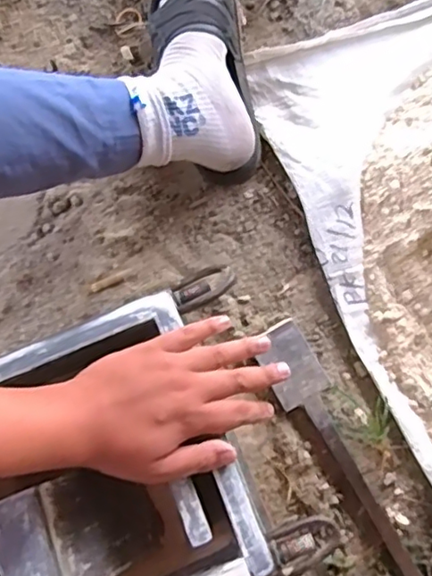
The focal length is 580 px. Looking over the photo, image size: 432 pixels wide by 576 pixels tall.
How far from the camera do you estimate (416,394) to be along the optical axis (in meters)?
0.63

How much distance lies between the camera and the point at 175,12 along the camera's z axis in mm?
651

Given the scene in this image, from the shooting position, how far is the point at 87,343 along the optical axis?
534 millimetres

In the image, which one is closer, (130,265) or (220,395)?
(220,395)

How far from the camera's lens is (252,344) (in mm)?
537

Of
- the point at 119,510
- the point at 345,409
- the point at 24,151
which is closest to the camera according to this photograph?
the point at 24,151

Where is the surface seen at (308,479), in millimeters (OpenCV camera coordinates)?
(94, 189, 621)

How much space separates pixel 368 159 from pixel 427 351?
0.22 m

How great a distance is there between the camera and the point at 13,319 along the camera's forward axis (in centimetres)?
66.8

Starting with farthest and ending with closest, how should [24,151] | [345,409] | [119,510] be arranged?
[345,409]
[119,510]
[24,151]

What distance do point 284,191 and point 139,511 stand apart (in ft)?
1.20

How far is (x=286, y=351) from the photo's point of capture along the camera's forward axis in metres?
0.64

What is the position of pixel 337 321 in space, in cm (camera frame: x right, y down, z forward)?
(13.5, 3.6, 65.5)

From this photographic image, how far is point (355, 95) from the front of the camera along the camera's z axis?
681 millimetres

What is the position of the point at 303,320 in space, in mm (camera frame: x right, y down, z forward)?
(97, 34, 658)

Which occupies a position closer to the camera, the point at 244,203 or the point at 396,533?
the point at 396,533

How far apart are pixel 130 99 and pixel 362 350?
35.9cm

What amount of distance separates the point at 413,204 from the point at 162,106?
0.963 feet

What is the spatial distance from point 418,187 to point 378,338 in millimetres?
171

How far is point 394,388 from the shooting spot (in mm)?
634

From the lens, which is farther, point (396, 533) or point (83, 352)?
point (396, 533)

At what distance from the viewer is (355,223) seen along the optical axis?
2.124ft

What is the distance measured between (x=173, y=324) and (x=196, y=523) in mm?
160
